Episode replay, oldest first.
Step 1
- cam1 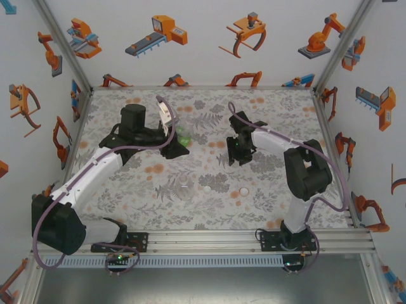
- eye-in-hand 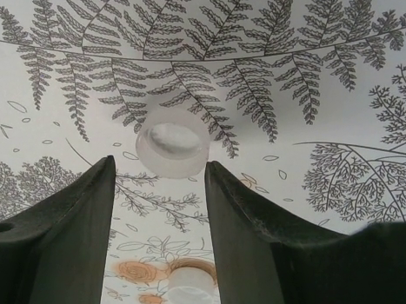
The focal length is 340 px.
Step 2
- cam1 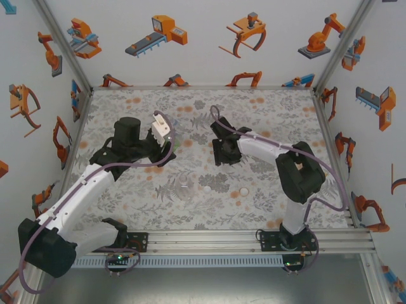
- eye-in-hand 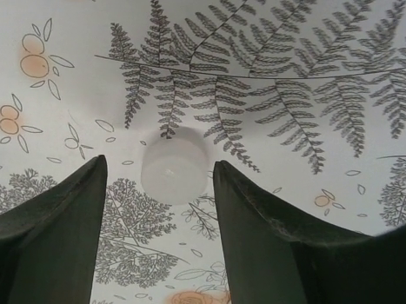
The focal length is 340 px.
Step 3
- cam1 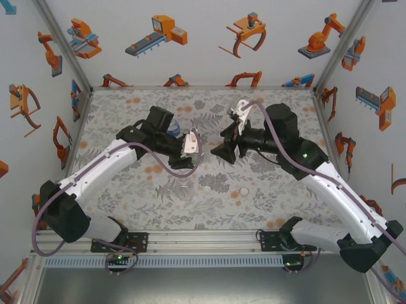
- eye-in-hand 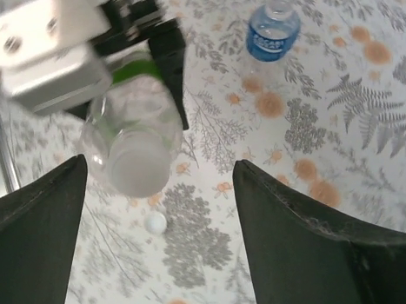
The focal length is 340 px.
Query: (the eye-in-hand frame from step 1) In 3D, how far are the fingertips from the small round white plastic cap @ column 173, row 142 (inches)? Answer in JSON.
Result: {"answer_in": 0.7}
